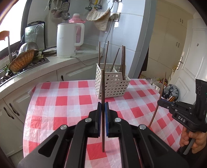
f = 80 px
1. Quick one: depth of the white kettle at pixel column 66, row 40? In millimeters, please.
426 millimeters
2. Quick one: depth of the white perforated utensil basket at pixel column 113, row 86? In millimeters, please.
352 millimeters
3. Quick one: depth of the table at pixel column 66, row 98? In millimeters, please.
348 millimeters
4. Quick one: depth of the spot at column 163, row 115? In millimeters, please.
332 millimeters
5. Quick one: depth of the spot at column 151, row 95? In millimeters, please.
467 millimeters
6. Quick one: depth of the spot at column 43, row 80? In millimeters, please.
404 millimeters
